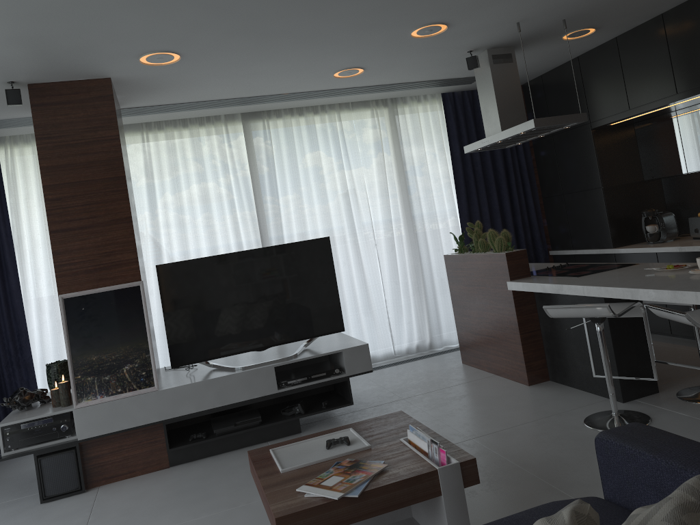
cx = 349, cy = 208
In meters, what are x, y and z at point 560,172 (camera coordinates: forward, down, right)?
(6.04, -0.36, 2.10)

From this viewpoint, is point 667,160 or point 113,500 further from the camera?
point 667,160

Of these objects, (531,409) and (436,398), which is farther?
(436,398)

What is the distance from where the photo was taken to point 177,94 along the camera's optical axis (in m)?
4.63

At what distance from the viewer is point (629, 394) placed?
12.1 ft

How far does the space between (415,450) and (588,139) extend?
397cm

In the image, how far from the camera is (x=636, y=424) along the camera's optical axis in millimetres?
2018

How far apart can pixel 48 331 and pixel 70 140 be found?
81.9 inches

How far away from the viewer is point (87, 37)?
3241 millimetres

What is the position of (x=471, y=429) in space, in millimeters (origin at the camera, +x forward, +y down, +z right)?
(3640, 1333, 732)

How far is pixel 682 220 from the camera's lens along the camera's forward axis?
5528 mm

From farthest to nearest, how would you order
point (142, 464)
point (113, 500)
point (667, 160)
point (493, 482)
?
point (667, 160)
point (142, 464)
point (113, 500)
point (493, 482)

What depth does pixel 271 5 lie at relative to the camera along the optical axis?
3223 millimetres

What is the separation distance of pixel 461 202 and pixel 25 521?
14.6ft

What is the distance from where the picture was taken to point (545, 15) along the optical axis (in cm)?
418

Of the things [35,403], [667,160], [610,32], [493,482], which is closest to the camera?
[493,482]

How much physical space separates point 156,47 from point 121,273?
4.73 feet

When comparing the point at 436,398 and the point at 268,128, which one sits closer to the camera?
the point at 436,398

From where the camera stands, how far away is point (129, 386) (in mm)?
3791

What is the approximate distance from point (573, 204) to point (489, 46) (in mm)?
2038

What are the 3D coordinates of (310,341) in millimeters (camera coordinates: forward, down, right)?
(4454, 980, -295)

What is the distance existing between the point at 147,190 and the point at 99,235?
156cm

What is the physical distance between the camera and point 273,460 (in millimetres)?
2700
